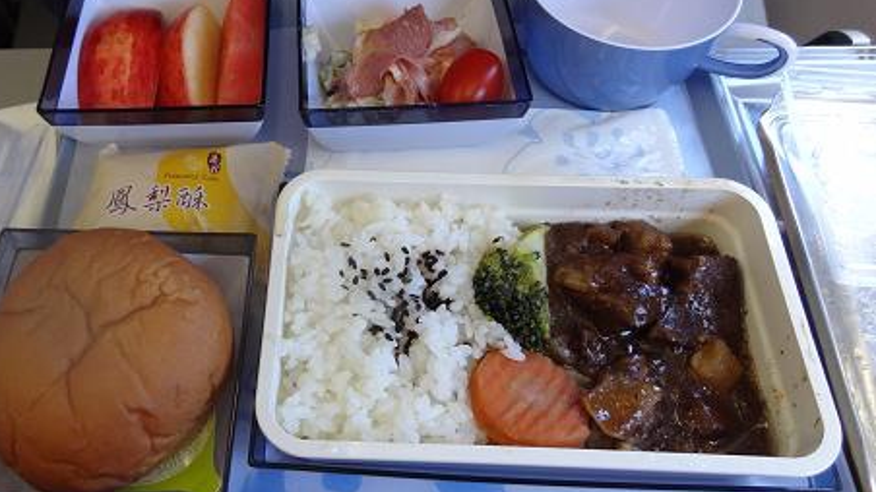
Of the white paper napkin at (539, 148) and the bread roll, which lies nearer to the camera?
The bread roll
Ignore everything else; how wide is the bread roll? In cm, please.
7.7 centimeters
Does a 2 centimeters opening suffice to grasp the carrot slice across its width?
No
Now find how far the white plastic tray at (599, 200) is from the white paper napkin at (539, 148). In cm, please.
3.8 centimeters
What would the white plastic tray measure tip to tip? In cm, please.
17.2 centimeters
